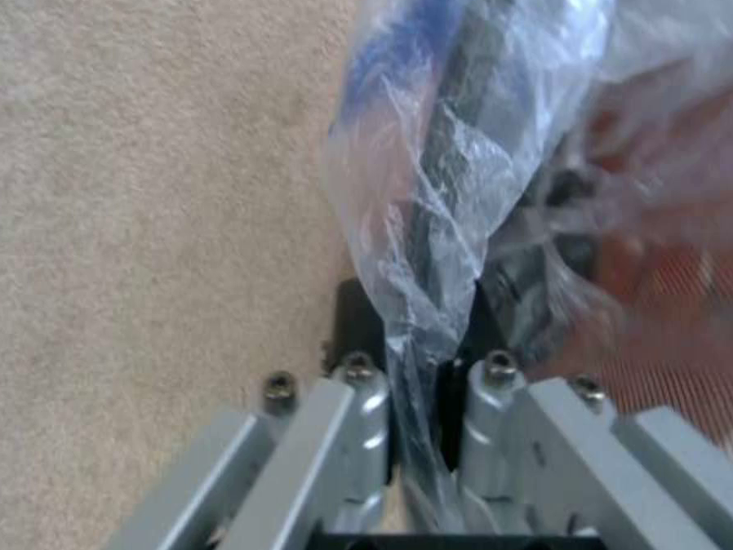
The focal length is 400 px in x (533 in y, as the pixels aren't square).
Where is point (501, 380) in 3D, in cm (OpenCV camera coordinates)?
(3.2, 1.9, 9.3)

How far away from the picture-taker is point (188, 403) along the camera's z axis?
327 millimetres

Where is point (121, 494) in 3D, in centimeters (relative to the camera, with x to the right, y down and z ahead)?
(-20.3, 13.7, 32.8)

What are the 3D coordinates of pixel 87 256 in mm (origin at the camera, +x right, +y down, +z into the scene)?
(-216, -11, 307)

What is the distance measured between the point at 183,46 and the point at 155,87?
0.103ft

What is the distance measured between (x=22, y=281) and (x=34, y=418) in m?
0.083

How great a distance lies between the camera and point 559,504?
0.074 metres

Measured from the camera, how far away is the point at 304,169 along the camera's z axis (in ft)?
1.046

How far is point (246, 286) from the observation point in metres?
0.323

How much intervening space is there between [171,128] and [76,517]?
0.827 feet

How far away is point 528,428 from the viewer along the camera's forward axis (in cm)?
8.3

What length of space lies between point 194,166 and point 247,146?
42 millimetres

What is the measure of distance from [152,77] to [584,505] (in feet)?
1.107

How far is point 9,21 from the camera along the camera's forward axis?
0.937 feet

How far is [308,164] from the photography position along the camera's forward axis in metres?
0.319

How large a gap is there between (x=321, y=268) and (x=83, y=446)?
0.726ft

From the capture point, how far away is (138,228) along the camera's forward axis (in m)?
0.309

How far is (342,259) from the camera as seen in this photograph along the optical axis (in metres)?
0.331
